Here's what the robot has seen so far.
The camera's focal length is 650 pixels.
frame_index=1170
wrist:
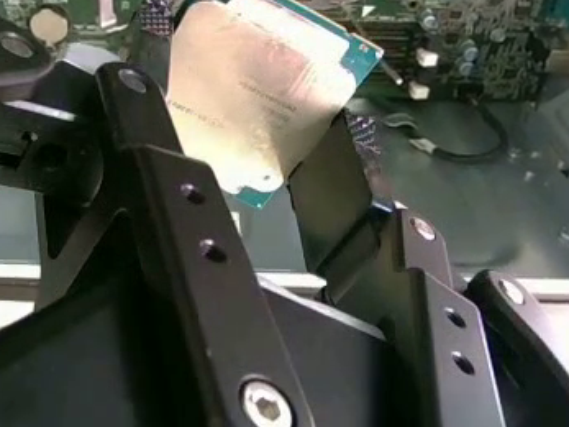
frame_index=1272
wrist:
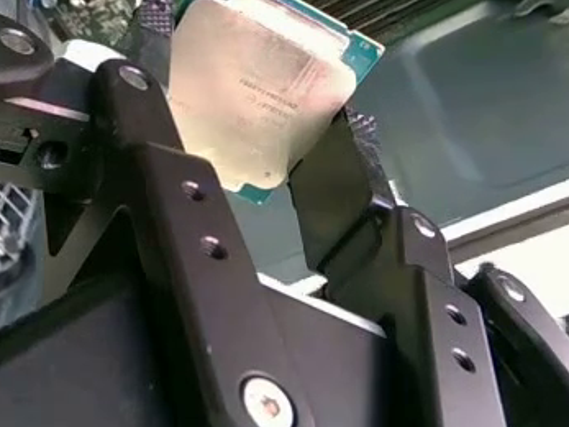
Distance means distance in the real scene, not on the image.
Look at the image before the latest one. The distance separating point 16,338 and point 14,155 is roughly 4.6 cm.
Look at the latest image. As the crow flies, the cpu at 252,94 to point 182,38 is 2.0 cm.
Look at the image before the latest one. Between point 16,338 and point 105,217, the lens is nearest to point 16,338.
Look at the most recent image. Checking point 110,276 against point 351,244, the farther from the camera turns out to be point 351,244.
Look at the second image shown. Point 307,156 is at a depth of 15.8 cm.
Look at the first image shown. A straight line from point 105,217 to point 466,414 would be 5.2 cm long.
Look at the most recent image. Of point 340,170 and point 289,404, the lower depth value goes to point 289,404.
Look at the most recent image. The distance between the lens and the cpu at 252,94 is 14.5 cm.
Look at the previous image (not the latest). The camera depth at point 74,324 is 6.8 cm.
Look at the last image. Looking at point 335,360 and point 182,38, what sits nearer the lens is point 335,360.
